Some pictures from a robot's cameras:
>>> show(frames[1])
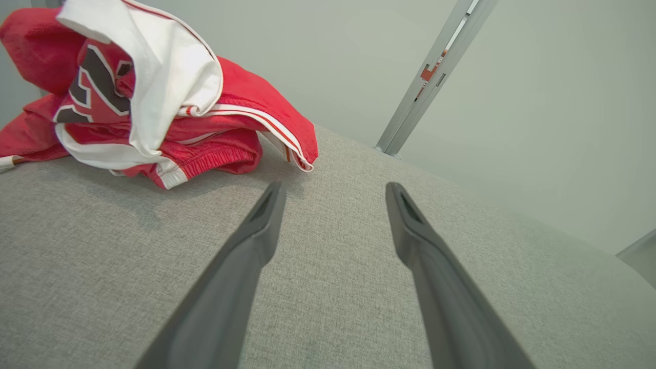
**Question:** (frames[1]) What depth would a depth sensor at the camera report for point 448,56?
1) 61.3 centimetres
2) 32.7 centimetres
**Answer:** 1)

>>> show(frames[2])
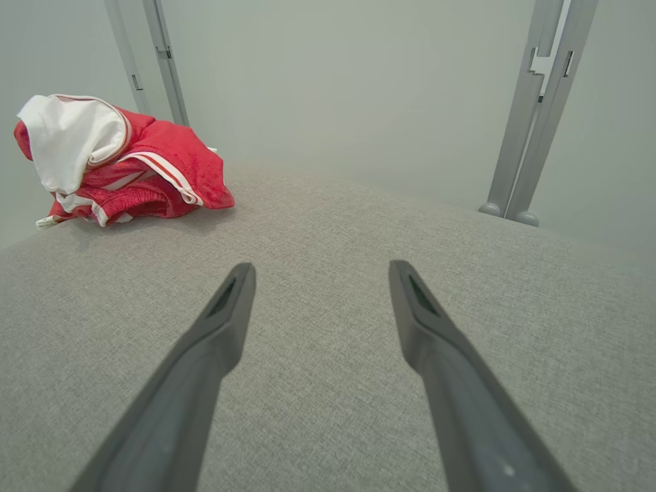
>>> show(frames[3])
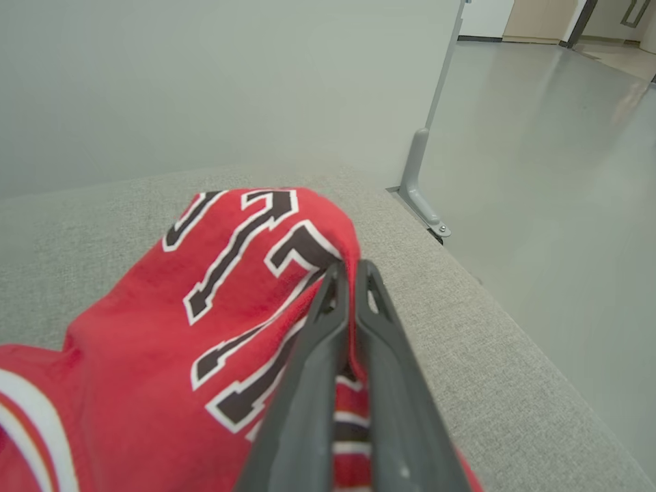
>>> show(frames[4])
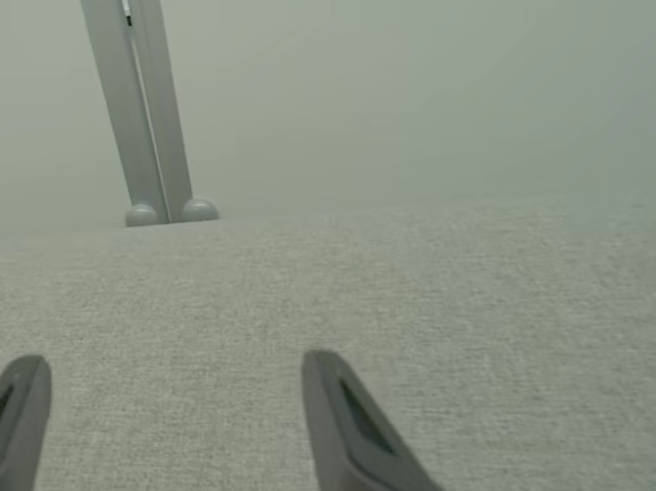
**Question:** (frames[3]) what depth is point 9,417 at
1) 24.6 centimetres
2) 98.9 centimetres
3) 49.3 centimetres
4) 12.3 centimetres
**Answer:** 4)

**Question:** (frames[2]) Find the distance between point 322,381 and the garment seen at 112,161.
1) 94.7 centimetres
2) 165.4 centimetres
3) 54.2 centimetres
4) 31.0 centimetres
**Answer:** 4)

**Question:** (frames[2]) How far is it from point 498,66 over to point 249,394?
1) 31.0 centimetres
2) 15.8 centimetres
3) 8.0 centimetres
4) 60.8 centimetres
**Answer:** 4)

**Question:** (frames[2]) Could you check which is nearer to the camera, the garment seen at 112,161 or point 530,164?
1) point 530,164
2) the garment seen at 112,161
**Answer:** 2)

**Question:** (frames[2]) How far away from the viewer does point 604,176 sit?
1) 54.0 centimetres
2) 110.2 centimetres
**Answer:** 1)

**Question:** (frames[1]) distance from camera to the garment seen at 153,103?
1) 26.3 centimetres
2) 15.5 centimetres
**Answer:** 2)

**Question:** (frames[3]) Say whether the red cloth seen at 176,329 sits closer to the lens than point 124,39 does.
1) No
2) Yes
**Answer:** 2)

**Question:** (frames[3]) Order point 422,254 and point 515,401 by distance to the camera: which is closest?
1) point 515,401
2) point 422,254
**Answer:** 1)

